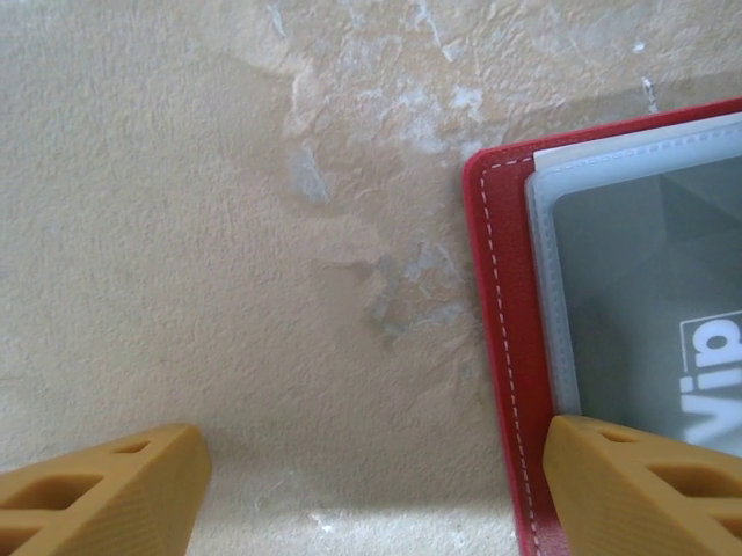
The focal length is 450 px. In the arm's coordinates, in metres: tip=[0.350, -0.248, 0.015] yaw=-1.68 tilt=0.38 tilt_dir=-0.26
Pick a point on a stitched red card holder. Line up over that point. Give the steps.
Stitched red card holder: at (495, 174)
Spot straight below the gripper: (369, 435)
Error right in the image ≈ 0.025 m
Error up in the image ≈ 0.054 m
Image right, in the arm's axes = (cos(yaw), sin(yaw)) = (cos(-1.68), sin(-1.68)) = (-0.109, -0.994)
Image up, in the arm's axes = (-sin(yaw), cos(yaw)) = (0.994, -0.109)
Move = error right × image right + error up × image up = 0.025 × (-0.109, -0.994) + 0.054 × (0.994, -0.109) = (0.051, -0.031) m
Goal = tip + move = (0.350, -0.248) + (0.051, -0.031) = (0.401, -0.279) m
Length of the move = √(0.051² + (-0.031)²) = 0.060 m
Lined up before the move (within 0.02 m)? 0.060 ≥ 0.02, so no
